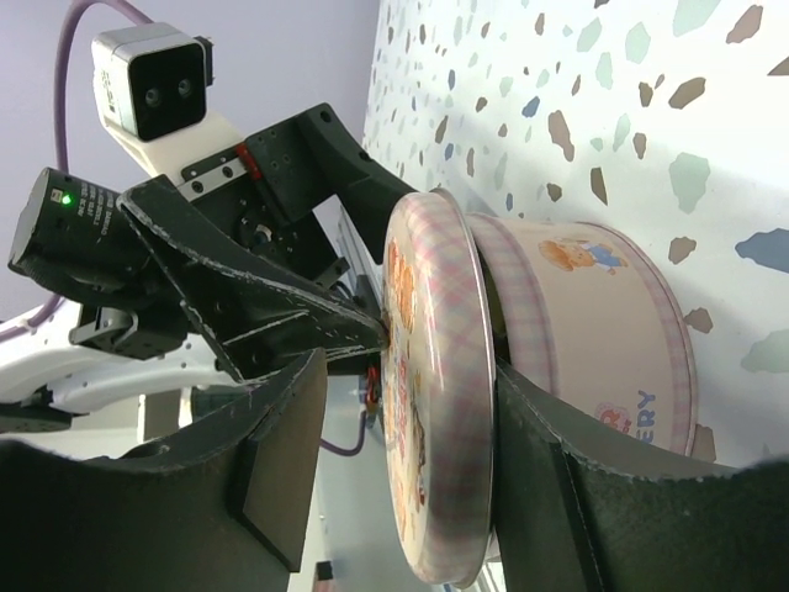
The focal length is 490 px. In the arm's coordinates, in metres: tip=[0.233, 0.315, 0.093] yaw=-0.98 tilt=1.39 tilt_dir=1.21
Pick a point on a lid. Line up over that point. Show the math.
Lid: at (437, 364)
Spot straight below the gripper: (407, 361)
Error right in the image ≈ 0.031 m
Error up in the image ≈ 0.002 m
Image right, in the arm's axes = (cos(yaw), sin(yaw)) = (cos(-0.98), sin(-0.98)) = (0.557, -0.830)
Image up, in the arm's axes = (-sin(yaw), cos(yaw)) = (0.830, 0.557)
Move = error right × image right + error up × image up = 0.031 × (0.557, -0.830) + 0.002 × (0.830, 0.557) = (0.019, -0.025) m
New position = tip + move = (0.233, 0.315) + (0.019, -0.025) = (0.252, 0.290) m
Distance to move = √(0.019² + (-0.025)²) = 0.031 m
Lined up before the move (within 0.02 m)? 0.031 ≥ 0.02, so no
